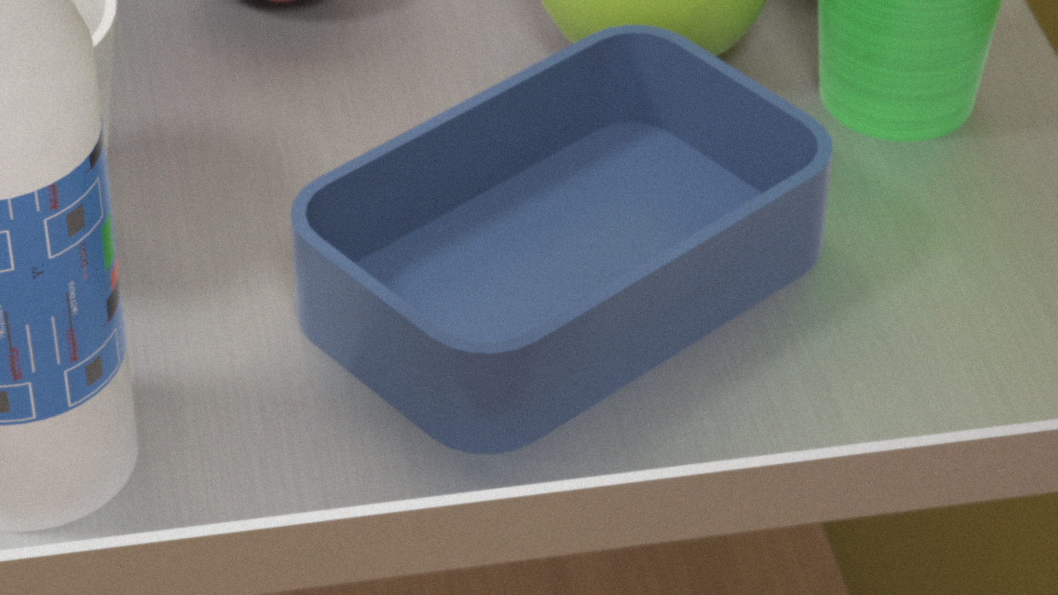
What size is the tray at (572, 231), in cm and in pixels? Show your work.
Actual size ≈ 16.2 cm
Endpoints: (332, 358), (803, 111)
Size in the image = √((803 − 332)² + (358 − 111)²) = 532 px
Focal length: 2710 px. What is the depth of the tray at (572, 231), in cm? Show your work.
Depth = focal length × actual size / size in the image = 2710 × 16.2 / 532 = 82.5 cm
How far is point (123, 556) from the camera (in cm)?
73.9
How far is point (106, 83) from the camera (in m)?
0.784
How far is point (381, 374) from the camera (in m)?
0.774
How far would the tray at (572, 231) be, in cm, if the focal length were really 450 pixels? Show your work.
Depth = focal length × actual size / size in the image = 450 × 16.2 / 532 = 13.7 cm
